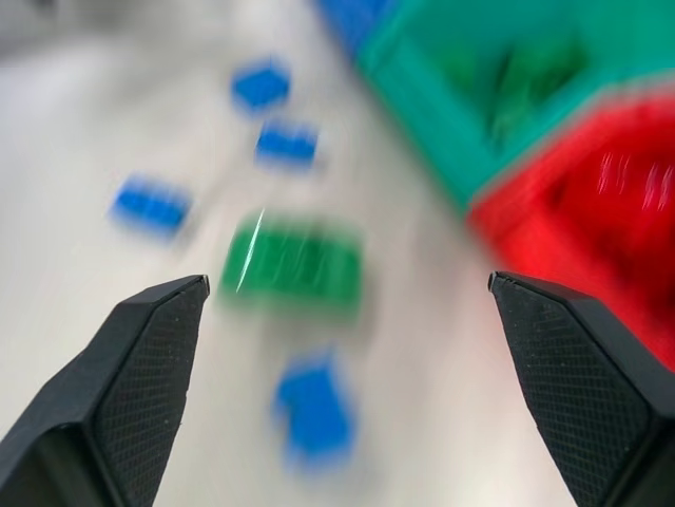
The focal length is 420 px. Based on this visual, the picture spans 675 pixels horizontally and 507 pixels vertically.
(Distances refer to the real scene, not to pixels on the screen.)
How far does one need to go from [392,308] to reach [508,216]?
6.5 cm

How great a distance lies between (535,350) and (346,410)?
0.276 feet

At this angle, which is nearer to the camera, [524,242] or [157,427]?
[157,427]

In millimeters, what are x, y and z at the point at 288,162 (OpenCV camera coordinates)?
(-24, -50, 233)

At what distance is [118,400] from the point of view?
60mm

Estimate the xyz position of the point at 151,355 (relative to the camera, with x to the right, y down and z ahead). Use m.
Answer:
(-0.031, 0.018, 0.071)

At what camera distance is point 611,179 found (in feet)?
0.564

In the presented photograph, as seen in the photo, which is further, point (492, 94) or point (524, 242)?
point (492, 94)

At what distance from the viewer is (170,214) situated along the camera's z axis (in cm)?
19.6

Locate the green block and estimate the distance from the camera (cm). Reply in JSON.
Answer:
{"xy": [296, 264], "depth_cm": 18.2}

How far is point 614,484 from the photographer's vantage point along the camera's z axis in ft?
0.200

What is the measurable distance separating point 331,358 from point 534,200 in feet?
0.353

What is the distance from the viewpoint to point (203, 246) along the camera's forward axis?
199 mm

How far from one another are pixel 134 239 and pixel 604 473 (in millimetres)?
194

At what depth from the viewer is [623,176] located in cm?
17.3

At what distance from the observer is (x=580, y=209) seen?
17.5cm

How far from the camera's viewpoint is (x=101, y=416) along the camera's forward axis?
56 mm

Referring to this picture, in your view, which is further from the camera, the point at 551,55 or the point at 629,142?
the point at 551,55
